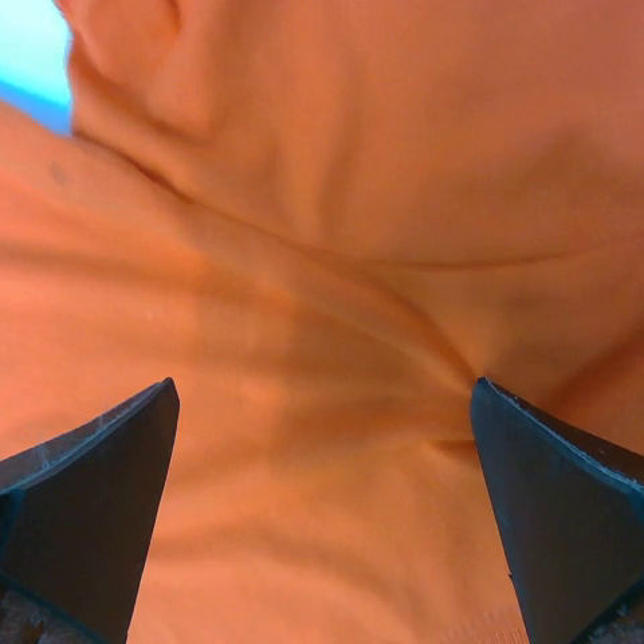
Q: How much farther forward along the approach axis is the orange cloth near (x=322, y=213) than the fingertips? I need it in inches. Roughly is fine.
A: 2
